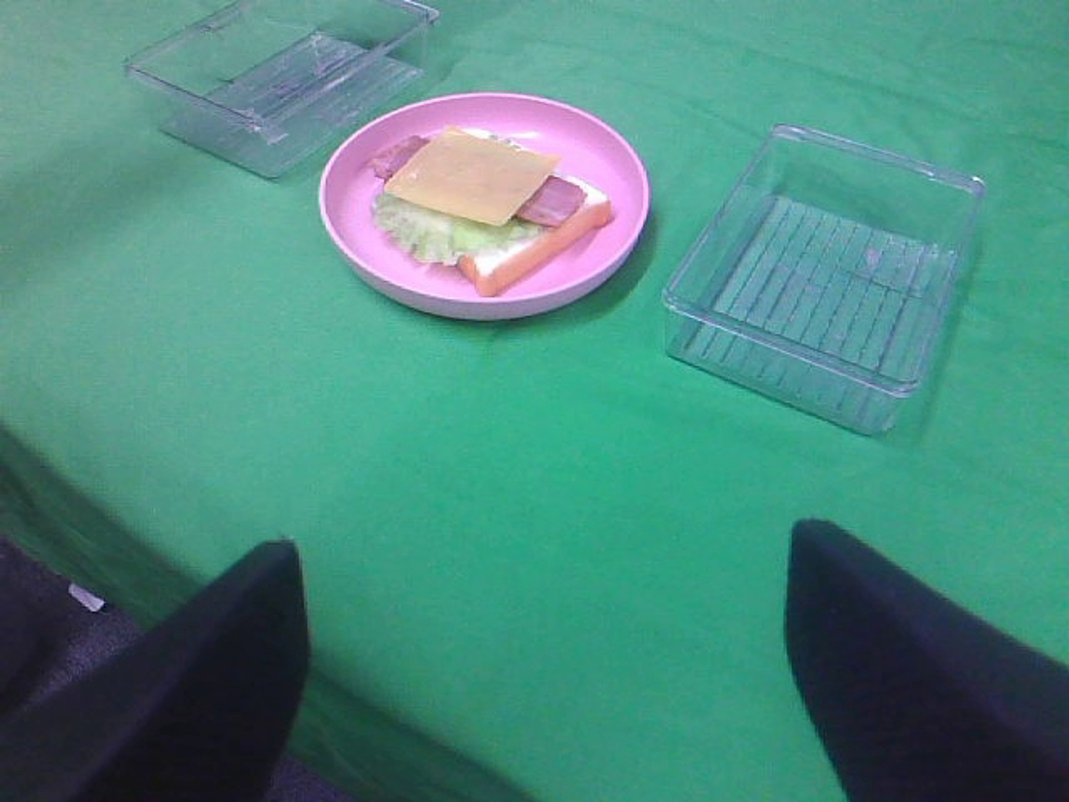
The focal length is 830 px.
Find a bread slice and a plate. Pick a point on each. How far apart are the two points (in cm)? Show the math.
Bread slice: at (491, 271), depth ~ 48.4 cm
Plate: at (595, 154), depth ~ 57.0 cm
Offset in the image plane ~ 11.2 cm
Depth offset = 57.0 - 48.4 = 8.6 cm
Straight-line distance = sqrt(offset in the image plane**2 + depth offset**2) = sqrt(11.2**2 + 8.6**2) = 14.1 cm
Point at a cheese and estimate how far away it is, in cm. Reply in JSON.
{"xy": [470, 176], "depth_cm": 52.3}
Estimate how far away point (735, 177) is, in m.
0.583
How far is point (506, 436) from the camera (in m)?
0.432
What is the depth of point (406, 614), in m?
0.370
